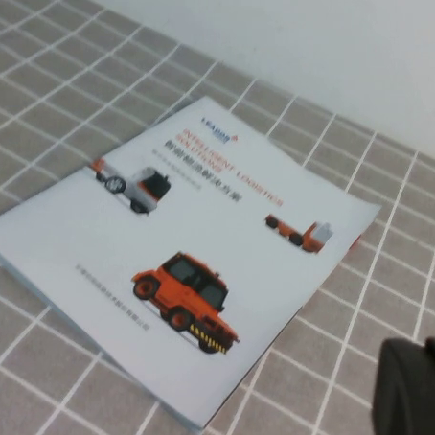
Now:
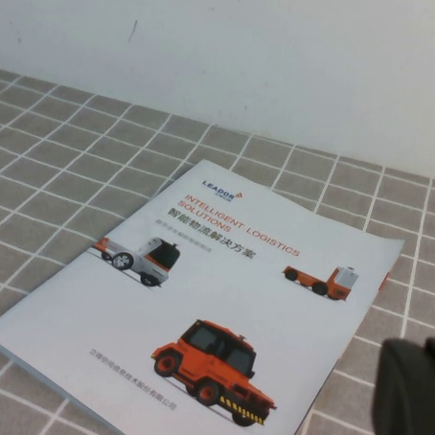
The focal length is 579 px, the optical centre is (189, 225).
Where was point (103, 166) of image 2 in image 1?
[106, 86]
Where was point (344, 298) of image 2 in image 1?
[316, 252]
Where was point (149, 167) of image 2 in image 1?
[152, 95]
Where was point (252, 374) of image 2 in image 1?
[222, 308]
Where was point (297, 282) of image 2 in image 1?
[276, 230]
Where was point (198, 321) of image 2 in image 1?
[179, 253]
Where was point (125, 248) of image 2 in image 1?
[119, 172]
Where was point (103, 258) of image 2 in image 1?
[98, 179]
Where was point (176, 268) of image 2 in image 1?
[165, 200]
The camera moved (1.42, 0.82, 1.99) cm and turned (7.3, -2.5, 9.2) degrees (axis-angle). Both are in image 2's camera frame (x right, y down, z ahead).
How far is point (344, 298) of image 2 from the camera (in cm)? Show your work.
Same point in image 1: (316, 252)
Lens distortion: small
Without the rotation = (316, 252) rotated by (-7.3, 2.5, -9.2) degrees = (353, 304)
Parallax in x = 353 - 344 = 9 px, too small to triangulate
Depth by eye ~ 48.0 cm
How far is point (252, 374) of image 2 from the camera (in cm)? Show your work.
Same point in image 1: (222, 308)
Lens distortion: small
Without the rotation = (222, 308) rotated by (-7.3, 2.5, -9.2) degrees = (268, 377)
Parallax in x = 268 - 252 = 16 px
Pixels from centre = 268 - 189 = 79 px
Depth = (focal length * move right - pixels from centre * move ahead) / parallax = (579 * 1.42 - 79 * 1.99) / 16 = (822.18 - 157.21) / 16 = 664.97 / 16 = 41.6 cm
